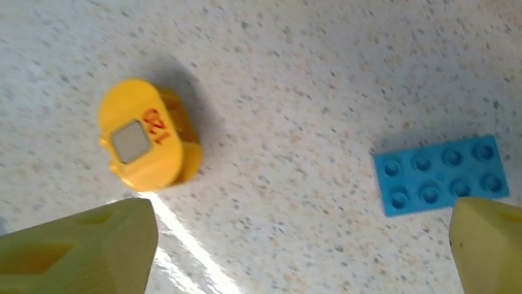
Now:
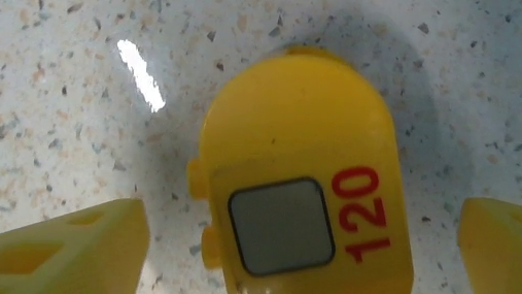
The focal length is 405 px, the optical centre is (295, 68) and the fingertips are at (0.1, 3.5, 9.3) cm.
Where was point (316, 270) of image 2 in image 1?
[146, 154]
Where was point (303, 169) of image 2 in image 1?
[132, 116]
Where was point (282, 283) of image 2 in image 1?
[136, 163]
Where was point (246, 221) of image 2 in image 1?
[118, 144]
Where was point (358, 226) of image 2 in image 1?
[156, 131]
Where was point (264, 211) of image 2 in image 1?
[123, 138]
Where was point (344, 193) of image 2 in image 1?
[148, 121]
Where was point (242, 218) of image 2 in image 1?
[117, 143]
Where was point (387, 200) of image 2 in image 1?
[163, 118]
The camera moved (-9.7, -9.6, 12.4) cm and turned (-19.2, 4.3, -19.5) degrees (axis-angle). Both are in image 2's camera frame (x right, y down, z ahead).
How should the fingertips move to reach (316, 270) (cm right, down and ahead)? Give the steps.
In image 1: (146, 154)
Lens distortion: small
Without the rotation = (146, 154) rotated by (19.2, -4.3, 19.5) degrees = (112, -42)
Shift in y = -42 - 270 = -312 px
Pixels from centre = -42 - 68 = -110 px
Depth = (focal length * move down - pixels from centre * move ahead) / shift = (405 * (-9.6) - (-110) * 12.4) / (-312) = (-3888 - (-1364)) / (-312) = -2524 / (-312) = 8.1 cm
Right of the camera = (x - centre x) * depth / focal length = (316 - 295) * 8.1 / 405 = 0.4 cm
Down from the camera = (y - centre y) * depth / focal length = (270 - 68) * 8.1 / 405 = 4.0 cm
From the fingertips = (right, down, depth) - fingertips = (0.4, 4.0, 8.1) - (0.1, 3.5, 9.3) = (0.3, 0.5, -1.2) cm
If I closed now, would that point be between the fingertips? yes
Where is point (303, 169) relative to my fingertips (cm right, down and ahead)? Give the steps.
In image 1: (132, 116)
Lens distortion: small
Without the rotation = (132, 116) rotated by (19.2, -4.3, 19.5) degrees = (105, -88)
Shift in y = -88 - 169 = -257 px
Pixels from centre = -88 - 68 = -156 px
Depth = (focal length * move down - pixels from centre * move ahead) / shift = (405 * (-9.6) - (-156) * 12.4) / (-257) = (-3888 - (-1934.4)) / (-257) = -1953.6 / (-257) = 7.6 cm
Right of the camera = (x - centre x) * depth / focal length = (303 - 295) * 7.6 / 405 = 0.2 cm
Down from the camera = (y - centre y) * depth / focal length = (169 - 68) * 7.6 / 405 = 1.9 cm
From the fingertips = (right, down, depth) - fingertips = (0.2, 1.9, 7.6) - (0.1, 3.5, 9.3) = (0.1, -1.6, -1.7) cm
If I closed now, would that point be between the fingertips? no
